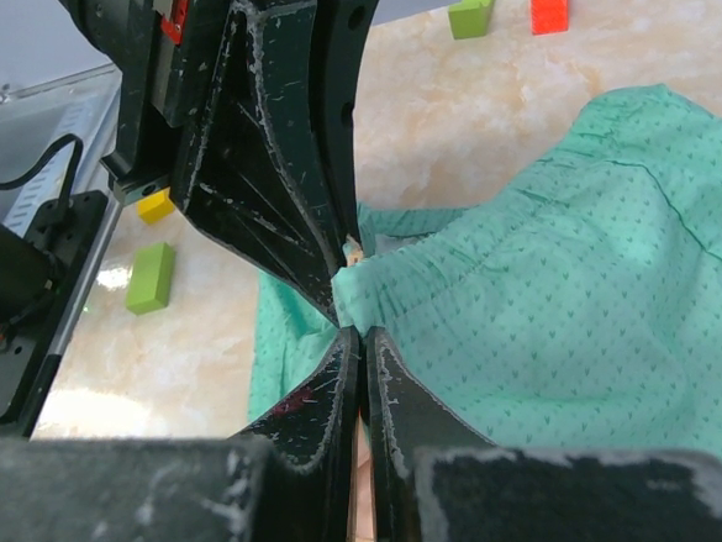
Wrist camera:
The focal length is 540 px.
pixel (x=351, y=259) depth (from camera)	19.6 centimetres
pixel (x=233, y=40) distance from lens	14.4 centimetres
pixel (x=112, y=38) depth value	17.2 centimetres
pixel (x=365, y=56) to pixel (x=112, y=38) straight line	30.9 centimetres
pixel (x=591, y=138) distance from viewpoint	24.3 centimetres
distance from pixel (x=449, y=246) to pixel (x=145, y=170)	11.3 centimetres
